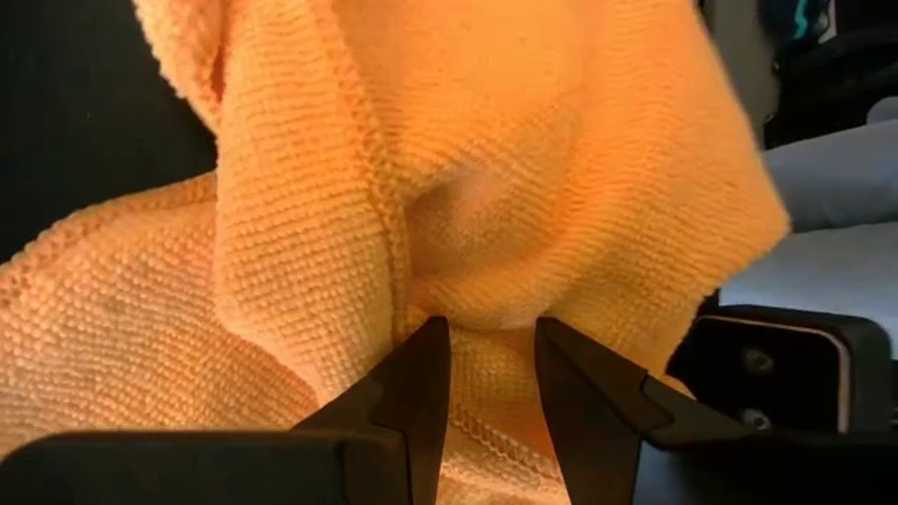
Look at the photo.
Question: From the fingertips, how would one move along the gripper's axes to arrive at the orange microfiber cloth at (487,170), in centimetres? No need to be exact.
Answer: left 0, up 4 and back 0

